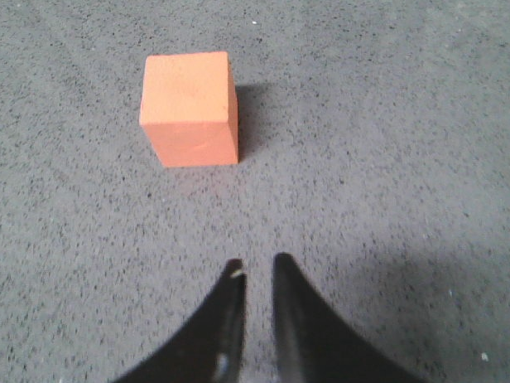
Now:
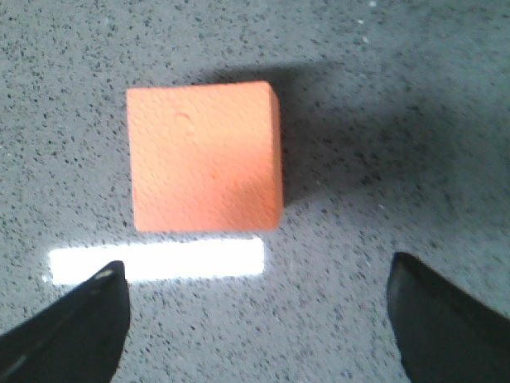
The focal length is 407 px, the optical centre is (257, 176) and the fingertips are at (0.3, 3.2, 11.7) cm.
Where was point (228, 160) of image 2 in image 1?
[201, 87]
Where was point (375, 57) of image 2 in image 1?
[296, 80]
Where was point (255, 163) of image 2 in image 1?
[216, 88]
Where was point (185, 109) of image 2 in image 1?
[178, 64]
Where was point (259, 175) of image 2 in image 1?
[218, 93]
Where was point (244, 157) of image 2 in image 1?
[210, 86]
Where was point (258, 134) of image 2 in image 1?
[219, 75]
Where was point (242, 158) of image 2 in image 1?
[209, 86]
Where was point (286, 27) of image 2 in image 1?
[243, 67]
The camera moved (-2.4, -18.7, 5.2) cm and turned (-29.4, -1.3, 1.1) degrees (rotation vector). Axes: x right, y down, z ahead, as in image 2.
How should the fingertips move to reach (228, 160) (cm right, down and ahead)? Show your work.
In image 1: (201, 87)
Lens distortion: small
With the camera's turn undone = (201, 87) rotated by (29.4, 1.3, -1.1) degrees = (190, -185)
Disparity in y = -185 - 160 = -345 px
Pixels from centre = -185 - 176 = -361 px
Depth = (focal length · move down - pixels from centre · move ahead) / disparity = (407 · (-18.7) - (-361) · 5.2) / (-345) = (-7610.9 - (-1877.2)) / (-345) = -5733.7 / (-345) = 16.6 cm
Right of the camera = (x - centre x) · depth / focal length = (228 - 257) · 16.6 / 407 = -1.2 cm
Down from the camera = (y - centre y) · depth / focal length = (160 - 176) · 16.6 / 407 = -0.7 cm
From the fingertips = (right, down, depth) - fingertips = (-1.2, -0.7, 16.6) - (0.3, 3.2, 11.7) = (-1.5, -3.9, 4.9) cm
Is that point where the fingertips would close? no
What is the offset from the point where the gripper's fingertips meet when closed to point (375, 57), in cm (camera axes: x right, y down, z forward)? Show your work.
In image 1: (296, 80)
Lens distortion: small
With the camera's turn undone = (296, 80) rotated by (29.4, 1.3, -1.1) degrees = (315, -201)
Disparity in y = -201 - 57 = -258 px
Pixels from centre = -201 - 176 = -377 px
Depth = (focal length · move down - pixels from centre · move ahead) / disparity = (407 · (-18.7) - (-377) · 5.2) / (-258) = (-7610.9 - (-1960.4)) / (-258) = -5650.5 / (-258) = 21.9 cm
Right of the camera = (x - centre x) · depth / focal length = (375 - 257) · 21.9 / 407 = 6.3 cm
Down from the camera = (y - centre y) · depth / focal length = (57 - 176) · 21.9 / 407 = -6.4 cm
From the fingertips = (right, down, depth) - fingertips = (6.3, -6.4, 21.9) - (0.3, 3.2, 11.7) = (6.0, -9.6, 10.2) cm
Is that point where the fingertips would close? no
